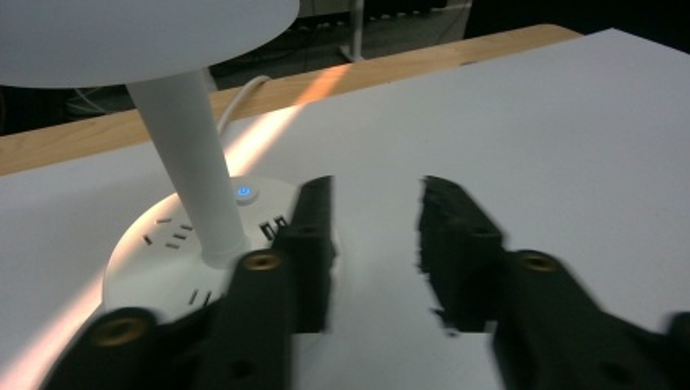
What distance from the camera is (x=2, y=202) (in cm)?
24.1

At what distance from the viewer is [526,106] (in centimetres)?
34.9

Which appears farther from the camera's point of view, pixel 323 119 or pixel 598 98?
pixel 598 98

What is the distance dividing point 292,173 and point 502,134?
18.9 centimetres

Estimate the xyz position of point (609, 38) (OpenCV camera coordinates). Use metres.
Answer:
(0.365, -0.218, 0.484)

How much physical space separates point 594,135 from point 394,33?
6.223 feet

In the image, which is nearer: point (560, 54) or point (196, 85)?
point (196, 85)

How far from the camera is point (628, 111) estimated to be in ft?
1.142

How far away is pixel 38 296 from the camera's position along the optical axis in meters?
0.192

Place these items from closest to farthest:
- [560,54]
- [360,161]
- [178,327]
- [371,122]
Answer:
[178,327]
[360,161]
[371,122]
[560,54]

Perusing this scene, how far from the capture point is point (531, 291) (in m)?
0.063

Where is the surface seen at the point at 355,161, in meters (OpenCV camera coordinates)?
(0.008, -0.027, 0.282)

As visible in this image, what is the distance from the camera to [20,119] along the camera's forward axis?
45.20 inches

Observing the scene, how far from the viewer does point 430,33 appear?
202.8cm

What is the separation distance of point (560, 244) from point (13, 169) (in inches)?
16.71

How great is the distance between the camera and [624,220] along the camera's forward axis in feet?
0.801

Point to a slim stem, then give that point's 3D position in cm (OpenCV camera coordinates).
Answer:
[191, 163], at (-5.7, -1.2, 13.0)

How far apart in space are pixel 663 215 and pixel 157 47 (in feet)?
1.051
